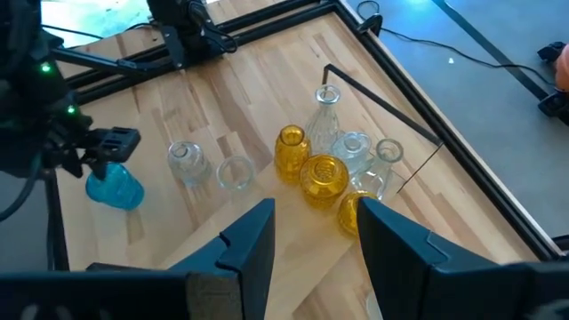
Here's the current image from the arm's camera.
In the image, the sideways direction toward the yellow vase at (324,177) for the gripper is right.
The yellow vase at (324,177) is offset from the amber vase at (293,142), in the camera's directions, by 44 mm to the right, 50 mm down and 14 mm back.
